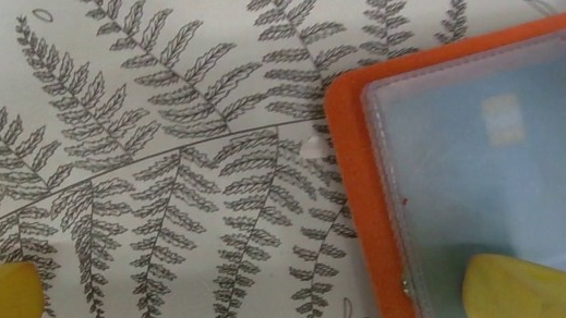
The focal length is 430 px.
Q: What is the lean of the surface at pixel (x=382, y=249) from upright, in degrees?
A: ~74°
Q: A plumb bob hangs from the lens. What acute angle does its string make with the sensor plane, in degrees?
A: ~82°
